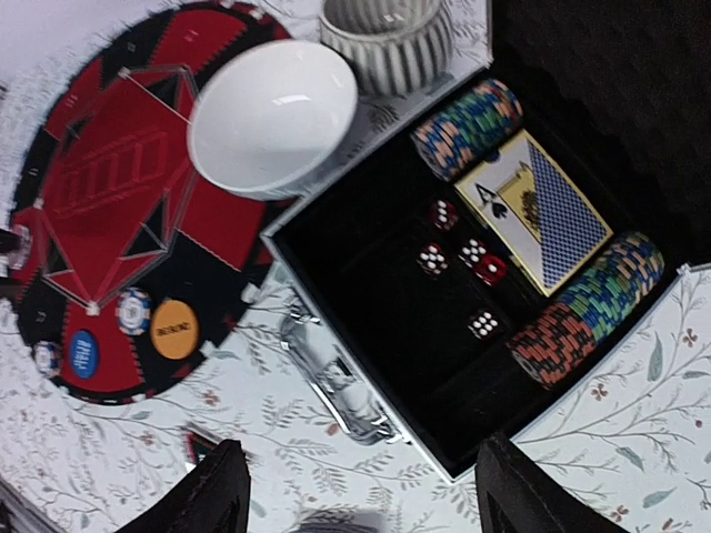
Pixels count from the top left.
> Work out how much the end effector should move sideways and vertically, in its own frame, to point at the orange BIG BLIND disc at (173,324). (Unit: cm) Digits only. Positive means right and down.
(-15.2, 7.9)
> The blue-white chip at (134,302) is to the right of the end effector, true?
no
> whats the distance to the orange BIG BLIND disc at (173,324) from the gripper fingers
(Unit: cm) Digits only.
24.6
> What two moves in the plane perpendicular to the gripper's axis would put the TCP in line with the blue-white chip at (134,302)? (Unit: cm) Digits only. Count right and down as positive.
(-19.4, 6.6)
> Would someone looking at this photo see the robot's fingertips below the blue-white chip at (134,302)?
yes
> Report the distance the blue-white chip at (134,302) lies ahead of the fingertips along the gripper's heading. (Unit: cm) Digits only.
18.9
